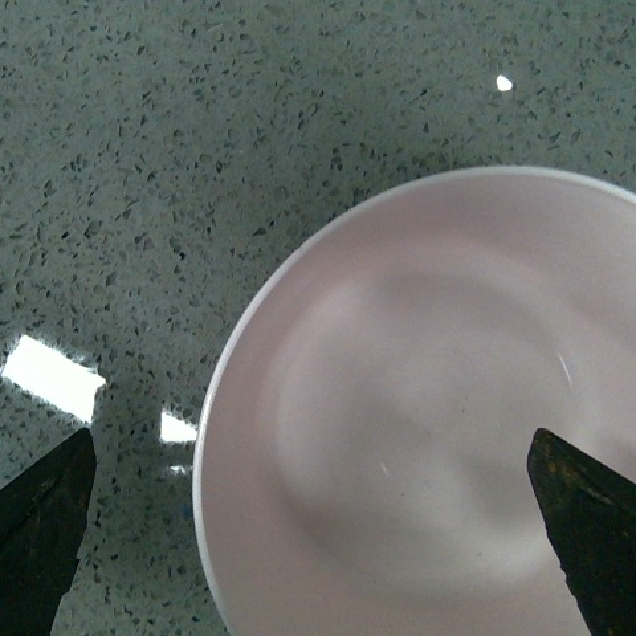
How far are the tips of the gripper jaws from the plate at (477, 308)?
Roughly 2.7 inches.
